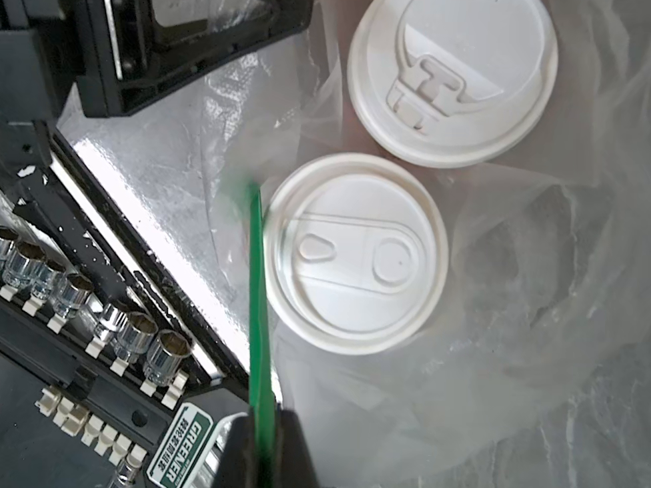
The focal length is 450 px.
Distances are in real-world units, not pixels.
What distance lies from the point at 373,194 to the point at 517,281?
23.8cm

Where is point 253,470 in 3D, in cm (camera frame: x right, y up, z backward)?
(-1.3, -3.6, -8.2)

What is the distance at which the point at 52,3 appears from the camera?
9.7 cm

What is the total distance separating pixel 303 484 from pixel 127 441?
37.3 cm

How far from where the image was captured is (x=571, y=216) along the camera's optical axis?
0.402 m

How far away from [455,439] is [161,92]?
14.58 inches

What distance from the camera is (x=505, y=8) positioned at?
0.204 m

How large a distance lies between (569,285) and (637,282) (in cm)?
5.0

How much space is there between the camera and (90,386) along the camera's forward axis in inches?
14.63

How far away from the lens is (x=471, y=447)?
0.421 m

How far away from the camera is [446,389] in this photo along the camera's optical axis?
0.414 metres

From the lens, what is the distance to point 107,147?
370 millimetres

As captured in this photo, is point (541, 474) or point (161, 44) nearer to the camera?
point (161, 44)

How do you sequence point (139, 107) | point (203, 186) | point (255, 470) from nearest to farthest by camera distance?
point (255, 470), point (139, 107), point (203, 186)

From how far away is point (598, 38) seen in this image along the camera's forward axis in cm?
38.5

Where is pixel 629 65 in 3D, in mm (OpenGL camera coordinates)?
(236, 135, -389)

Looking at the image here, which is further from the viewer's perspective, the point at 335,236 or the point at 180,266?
the point at 180,266
